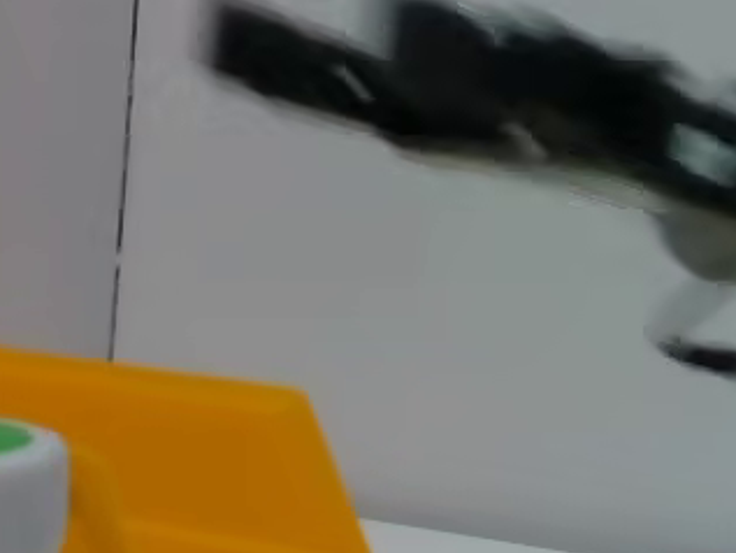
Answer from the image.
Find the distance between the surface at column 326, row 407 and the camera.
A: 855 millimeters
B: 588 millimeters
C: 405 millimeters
A
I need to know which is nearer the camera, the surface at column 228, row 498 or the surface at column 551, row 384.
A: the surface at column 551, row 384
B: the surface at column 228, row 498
B
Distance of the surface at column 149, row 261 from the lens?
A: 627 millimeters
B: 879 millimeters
B
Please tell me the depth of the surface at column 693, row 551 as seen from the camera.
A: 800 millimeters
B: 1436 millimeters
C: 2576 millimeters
A
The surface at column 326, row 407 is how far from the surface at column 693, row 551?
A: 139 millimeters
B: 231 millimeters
B
